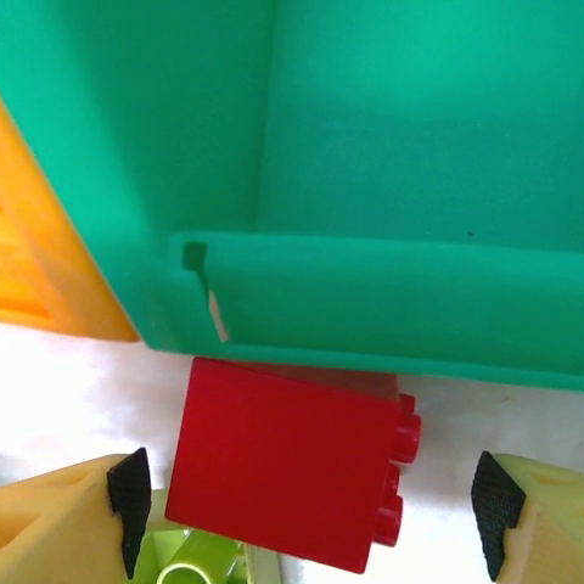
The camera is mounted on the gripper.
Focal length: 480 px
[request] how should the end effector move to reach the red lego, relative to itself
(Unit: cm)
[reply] 0 cm left; 1 cm up; 0 cm back
